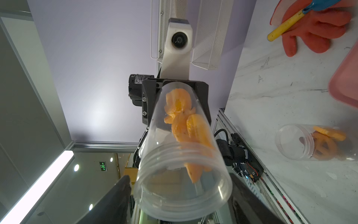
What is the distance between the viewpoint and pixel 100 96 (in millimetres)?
697

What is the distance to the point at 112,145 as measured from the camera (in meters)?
0.847

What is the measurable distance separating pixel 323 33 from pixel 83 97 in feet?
3.093

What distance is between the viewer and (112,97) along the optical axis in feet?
2.305

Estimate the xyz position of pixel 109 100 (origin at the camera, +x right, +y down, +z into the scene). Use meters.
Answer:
(-0.381, -0.048, 0.710)

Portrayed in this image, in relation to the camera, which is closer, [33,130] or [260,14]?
[260,14]

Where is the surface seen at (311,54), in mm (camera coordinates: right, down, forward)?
(339, -128, 316)

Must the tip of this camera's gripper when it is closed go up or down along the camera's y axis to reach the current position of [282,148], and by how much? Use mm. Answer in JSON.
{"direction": "down", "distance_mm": 24}

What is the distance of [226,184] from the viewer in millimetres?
75

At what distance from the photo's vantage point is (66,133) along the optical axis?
1.014 meters

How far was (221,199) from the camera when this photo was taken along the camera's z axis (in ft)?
0.254

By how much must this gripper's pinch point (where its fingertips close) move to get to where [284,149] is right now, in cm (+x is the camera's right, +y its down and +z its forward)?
(21.5, 2.4, 15.6)

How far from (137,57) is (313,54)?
2.052 feet

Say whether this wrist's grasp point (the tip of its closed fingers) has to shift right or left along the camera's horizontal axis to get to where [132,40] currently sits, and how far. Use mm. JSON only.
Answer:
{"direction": "left", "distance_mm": 207}

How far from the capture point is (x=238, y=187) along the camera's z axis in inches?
3.03

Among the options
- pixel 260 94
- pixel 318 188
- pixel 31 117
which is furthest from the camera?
pixel 31 117

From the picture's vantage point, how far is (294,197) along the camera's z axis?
1.106 feet

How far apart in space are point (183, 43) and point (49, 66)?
2.548 feet

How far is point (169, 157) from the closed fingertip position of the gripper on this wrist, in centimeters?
3.3

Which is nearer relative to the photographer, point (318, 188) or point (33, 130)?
point (318, 188)

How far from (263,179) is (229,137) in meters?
0.247

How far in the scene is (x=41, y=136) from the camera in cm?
95.3

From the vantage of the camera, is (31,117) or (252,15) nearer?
(252,15)

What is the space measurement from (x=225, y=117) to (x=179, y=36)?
64.1 cm

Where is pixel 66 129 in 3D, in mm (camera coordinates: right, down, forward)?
(-882, 150, 997)

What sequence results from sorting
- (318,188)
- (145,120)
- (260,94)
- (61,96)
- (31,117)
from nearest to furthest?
(145,120)
(318,188)
(260,94)
(61,96)
(31,117)

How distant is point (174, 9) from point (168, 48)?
1.129 feet
